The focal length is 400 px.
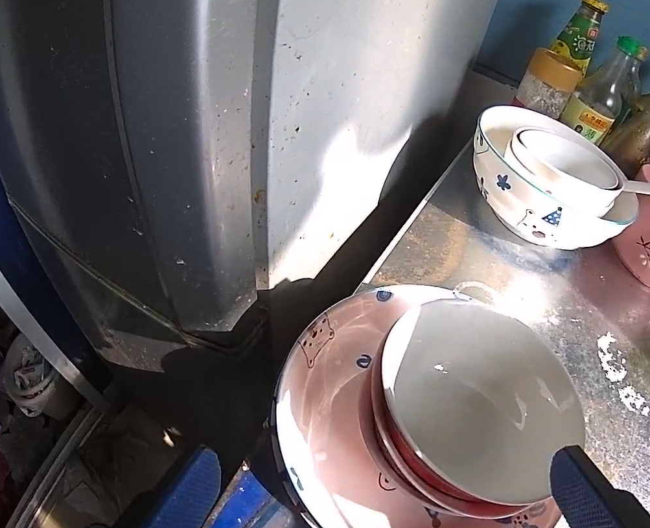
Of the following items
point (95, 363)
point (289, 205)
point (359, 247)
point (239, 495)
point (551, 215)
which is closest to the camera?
point (239, 495)

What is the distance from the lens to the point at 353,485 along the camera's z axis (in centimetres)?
19.3

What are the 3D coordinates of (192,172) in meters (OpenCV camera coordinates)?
(-0.065, -0.046, 0.184)

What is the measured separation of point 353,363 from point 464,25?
0.40 metres

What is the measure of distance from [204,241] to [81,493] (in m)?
0.99

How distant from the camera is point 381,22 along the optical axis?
241mm

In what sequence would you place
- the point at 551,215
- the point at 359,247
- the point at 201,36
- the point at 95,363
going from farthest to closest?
the point at 95,363 → the point at 359,247 → the point at 551,215 → the point at 201,36

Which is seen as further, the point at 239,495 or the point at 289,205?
the point at 289,205

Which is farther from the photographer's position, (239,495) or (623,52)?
(623,52)

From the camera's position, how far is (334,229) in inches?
14.99

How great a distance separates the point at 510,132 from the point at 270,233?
0.30 m

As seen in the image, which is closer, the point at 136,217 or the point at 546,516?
the point at 546,516

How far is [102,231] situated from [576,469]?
32.1 centimetres

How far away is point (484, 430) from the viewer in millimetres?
169

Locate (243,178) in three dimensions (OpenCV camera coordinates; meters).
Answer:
(-0.045, -0.048, 0.214)

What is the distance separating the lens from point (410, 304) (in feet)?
0.85

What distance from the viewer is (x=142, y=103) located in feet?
0.54

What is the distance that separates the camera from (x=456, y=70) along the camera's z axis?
0.47 meters

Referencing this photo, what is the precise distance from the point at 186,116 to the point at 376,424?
15.6 centimetres

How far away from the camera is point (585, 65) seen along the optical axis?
40.8 cm

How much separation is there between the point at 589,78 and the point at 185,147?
0.48 metres

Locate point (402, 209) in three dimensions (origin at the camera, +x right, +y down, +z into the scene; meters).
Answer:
(0.108, -0.079, 0.559)

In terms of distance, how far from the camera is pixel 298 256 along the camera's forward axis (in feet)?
1.09
